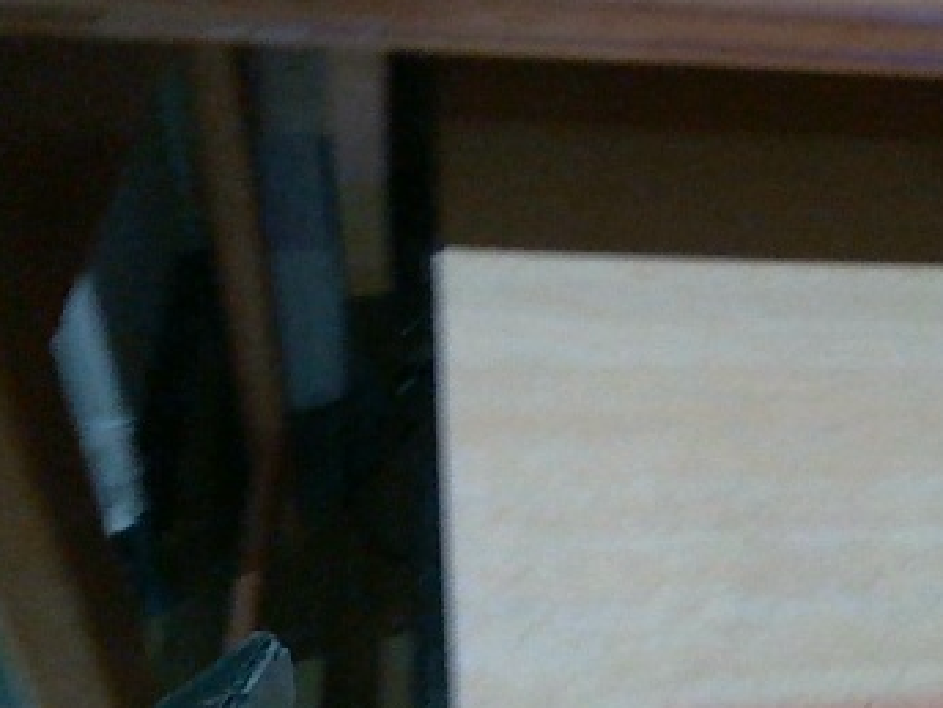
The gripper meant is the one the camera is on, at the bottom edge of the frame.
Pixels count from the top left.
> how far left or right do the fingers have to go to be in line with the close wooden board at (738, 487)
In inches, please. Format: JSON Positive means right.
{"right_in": 0.5}
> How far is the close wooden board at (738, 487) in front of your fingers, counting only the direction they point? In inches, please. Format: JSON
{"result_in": 4.6}
